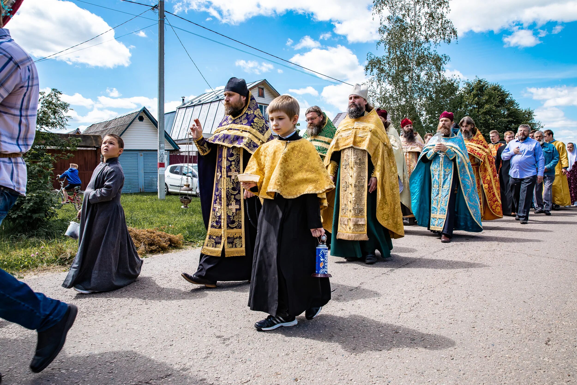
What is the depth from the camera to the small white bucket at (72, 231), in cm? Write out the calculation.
Edge pixels: (77, 222), (70, 237)
Physical size across the view ≈ 16.9 cm
Size in pixels = √((77 - 70)² + (237 - 222)²) = 17 px
Focal length ≈ 400 px
Distance = focal length × physical size / size in pixels = 400 × 16.9 / 17 = 397.6 cm
